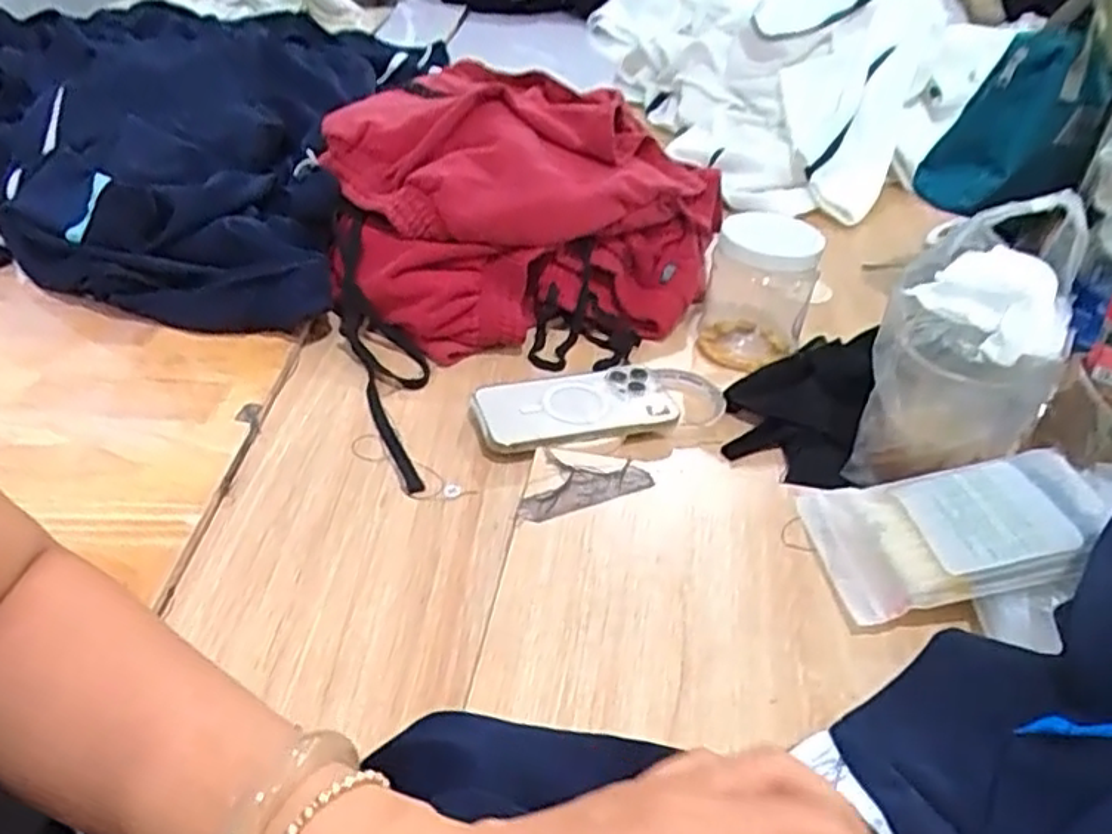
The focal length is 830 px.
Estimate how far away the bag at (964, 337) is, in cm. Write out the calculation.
Endpoints: (1073, 192), (850, 481)
Physical size ~ 25.7 cm
Size in pixels = sqrt((1073 - 850)**2 + (481 - 192)**2) = 365 px
Distance = focal length * physical size / size in pixels = 830 * 25.7 / 365 = 58.4 cm
